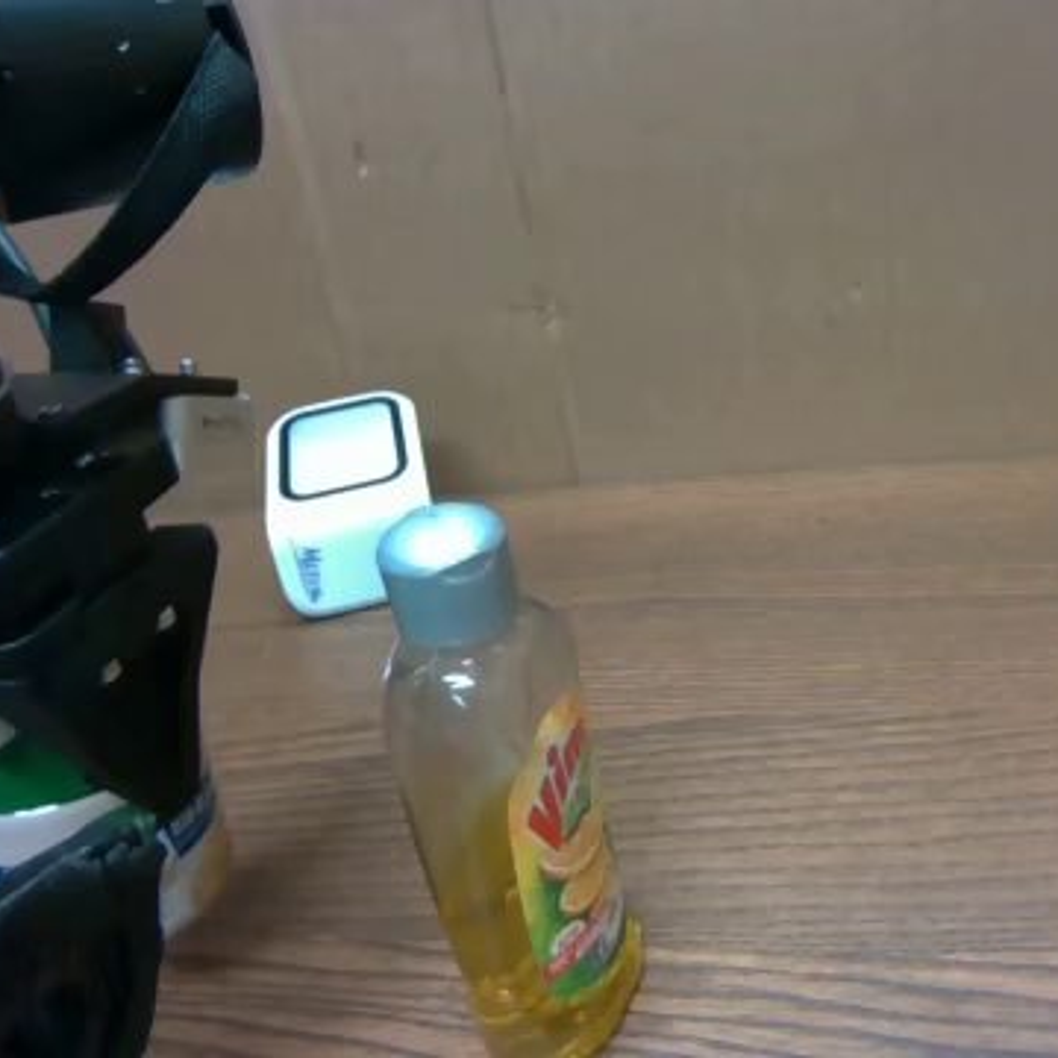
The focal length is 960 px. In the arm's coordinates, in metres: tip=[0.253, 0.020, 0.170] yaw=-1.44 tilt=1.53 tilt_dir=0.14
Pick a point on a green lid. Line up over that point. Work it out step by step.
Green lid: at (22, 780)
Spot straight below the gripper: below the picture
Gap right in the picture ≈ -0.170 m
Gap up in the picture ≈ 0.110 m
Picture right, in the arm's axes = (cos(yaw), sin(yaw)) = (cos(-1.44), sin(-1.44)) = (0.130, -0.991)
Picture up, in the arm's axes = (-sin(yaw), cos(yaw)) = (0.991, 0.130)
Move = gap right · picture right + gap up · picture up = -0.170 · (0.130, -0.991) + 0.110 · (0.991, 0.130) = (0.087, 0.183) m
Target = tip + move = (0.253, 0.020) + (0.087, 0.183) = (0.340, 0.203) m
Length of the move = √(0.087² + 0.183²) = 0.203 m
Lined up before the move (within 0.02 m)? 0.203 ≥ 0.02, so no
